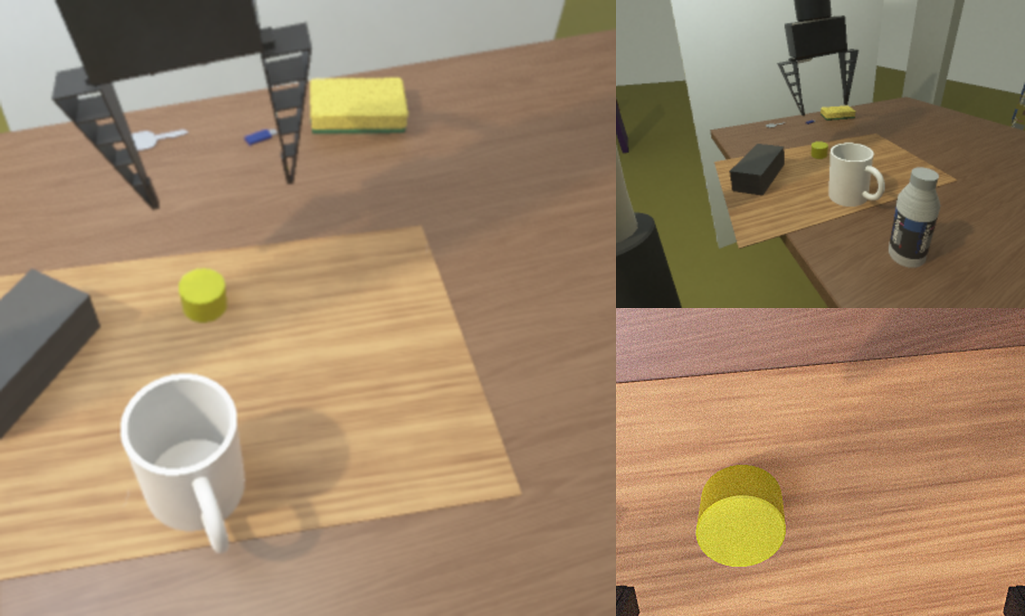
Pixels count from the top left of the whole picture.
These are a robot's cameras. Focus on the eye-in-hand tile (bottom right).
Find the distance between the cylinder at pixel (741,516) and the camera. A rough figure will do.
0.20 meters.
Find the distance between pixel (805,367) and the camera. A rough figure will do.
0.20 meters.
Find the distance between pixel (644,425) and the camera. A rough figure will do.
0.20 meters.
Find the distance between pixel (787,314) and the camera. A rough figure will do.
0.19 meters.
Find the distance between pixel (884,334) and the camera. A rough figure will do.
0.20 meters.
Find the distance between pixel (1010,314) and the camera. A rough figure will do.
0.20 meters.
